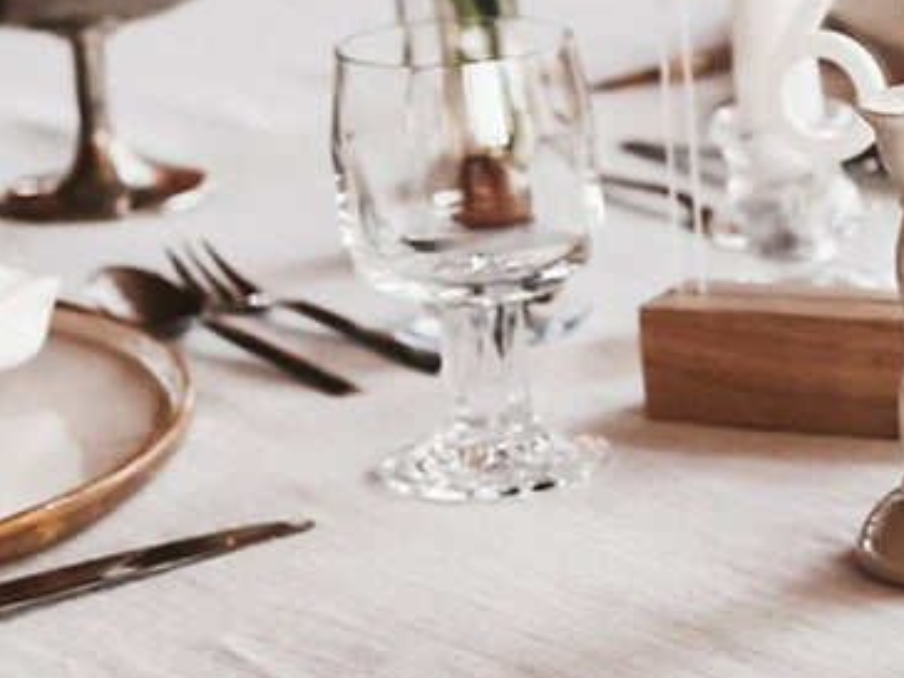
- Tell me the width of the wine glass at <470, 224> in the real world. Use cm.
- 6.7 centimetres.
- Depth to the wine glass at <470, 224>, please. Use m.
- 1.489 metres.
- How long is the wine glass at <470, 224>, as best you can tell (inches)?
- 4.9 inches.
